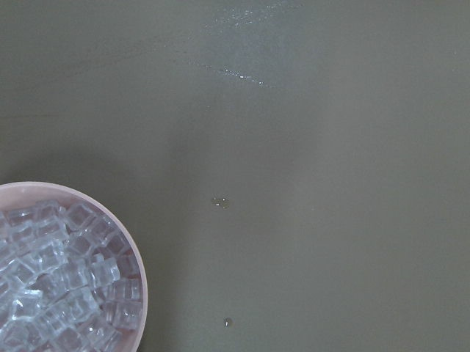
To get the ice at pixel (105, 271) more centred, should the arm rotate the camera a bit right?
no
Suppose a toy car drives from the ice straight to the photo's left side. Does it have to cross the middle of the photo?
no
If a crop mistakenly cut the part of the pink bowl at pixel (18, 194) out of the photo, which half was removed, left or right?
left
